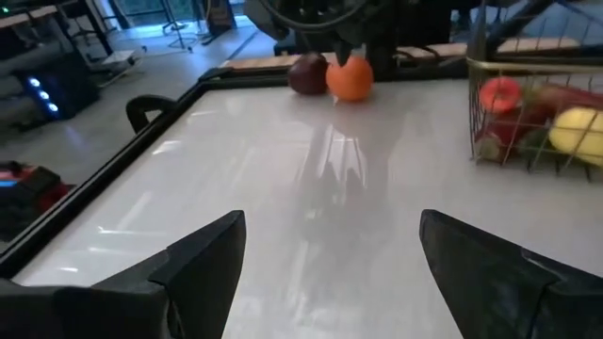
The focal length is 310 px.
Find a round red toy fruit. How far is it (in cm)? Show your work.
Location: (306, 73)
Opposite edges: (308, 54), (308, 94)
Apparent span = 94 − 54 = 40 px
Actual span ≈ 7.0 cm
Distance from the camera = focal length × actual span ÷ apparent span = 310 × 7.0 ÷ 40 = 54.2 cm
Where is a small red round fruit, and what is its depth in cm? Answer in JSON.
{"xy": [501, 88], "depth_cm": 34.8}
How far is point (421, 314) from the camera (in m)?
0.229
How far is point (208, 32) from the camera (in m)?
4.385
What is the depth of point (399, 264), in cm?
26.5
